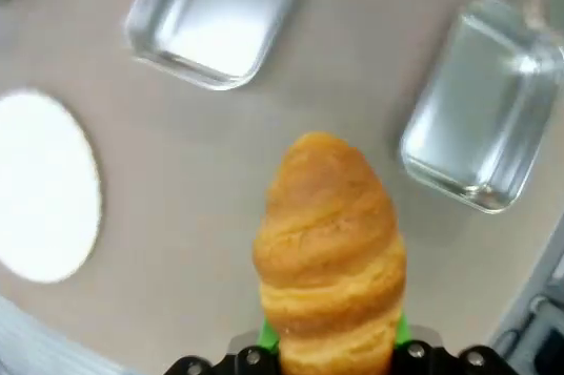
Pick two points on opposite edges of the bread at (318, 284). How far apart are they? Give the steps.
Actual size ≈ 4.2 cm
Opposite edges: (261, 284), (404, 284)
Apparent size = 404 - 261 = 143 px
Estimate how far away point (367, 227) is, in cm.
10.1
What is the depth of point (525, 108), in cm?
34.4
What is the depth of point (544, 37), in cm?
28.9
